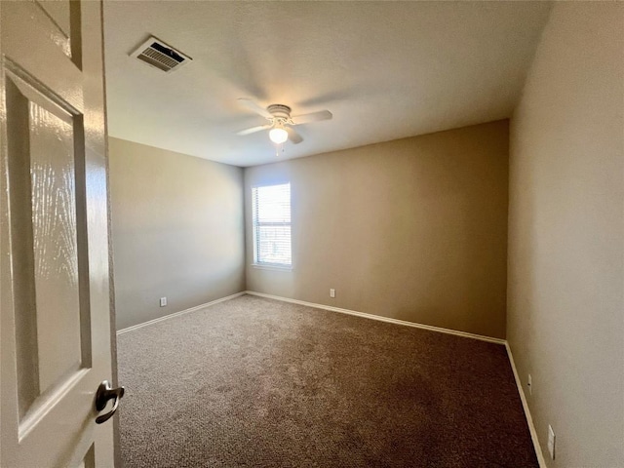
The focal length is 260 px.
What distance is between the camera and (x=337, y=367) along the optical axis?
2.46 metres

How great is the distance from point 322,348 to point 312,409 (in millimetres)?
920

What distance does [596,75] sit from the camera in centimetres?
88

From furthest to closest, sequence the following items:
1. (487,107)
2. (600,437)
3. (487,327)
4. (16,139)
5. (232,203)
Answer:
(232,203)
(487,327)
(487,107)
(600,437)
(16,139)

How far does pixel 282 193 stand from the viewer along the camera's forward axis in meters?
4.54

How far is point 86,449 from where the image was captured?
0.62 m

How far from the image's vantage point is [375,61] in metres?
1.76

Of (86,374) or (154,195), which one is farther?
(154,195)

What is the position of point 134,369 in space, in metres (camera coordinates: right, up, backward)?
(-1.70, -1.29, -2.47)

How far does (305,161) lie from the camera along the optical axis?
4.20m

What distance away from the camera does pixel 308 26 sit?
1450 millimetres

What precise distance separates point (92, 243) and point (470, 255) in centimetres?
337

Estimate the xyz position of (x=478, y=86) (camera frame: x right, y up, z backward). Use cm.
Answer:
(136, 120, -211)

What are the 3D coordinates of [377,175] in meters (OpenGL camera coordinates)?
(0.91, 0.82, -3.58)

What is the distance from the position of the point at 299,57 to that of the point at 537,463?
2.81m

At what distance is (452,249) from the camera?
311cm

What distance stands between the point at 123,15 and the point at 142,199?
2.60 metres

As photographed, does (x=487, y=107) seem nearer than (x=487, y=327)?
Yes

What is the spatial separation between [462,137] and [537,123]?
4.77ft

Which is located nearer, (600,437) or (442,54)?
(600,437)

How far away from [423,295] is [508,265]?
3.21 feet

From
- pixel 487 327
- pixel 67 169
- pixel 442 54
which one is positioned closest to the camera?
pixel 67 169

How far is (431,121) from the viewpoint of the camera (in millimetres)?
2820
